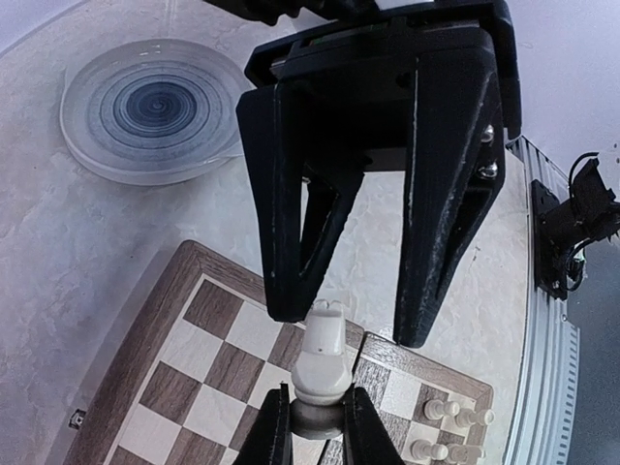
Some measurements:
Query: What distance is the spot at pixel 415,379 from the camera at, in meters? Reply in plain English.
Result: It's roughly 0.23 m from the lens.
Query: Distance of the spot at pixel 42,292 from the lens, in meters? Reply in plain English.
Result: The camera is 0.19 m from the spot at pixel 42,292.
Query: Estimate the camera's range to the spot at pixel 497,326. Answer in meters. Reply in plain English.
Result: Looks like 0.32 m.
Query: The spot at pixel 178,327 is how far from the camera, in meters? Reply in plain English.
Result: Estimated at 0.20 m.
Query: From the camera's point of view, is the spot at pixel 171,296 more than 0.49 m away?
Result: No.
Query: Depth estimate for the spot at pixel 119,312, please. Answer in meters. Reply in plain English.
Result: Around 0.21 m.
Query: Give the depth of the spot at pixel 246,116 relative to the camera. Answer in meters. Reply in plain English.
Result: I'd estimate 0.11 m.
Query: I need the actual distance from the spot at pixel 171,296 to the spot at pixel 178,327, not the on-screen one. Answer in meters. Reply in plain English.
Result: It comes to 0.02 m.
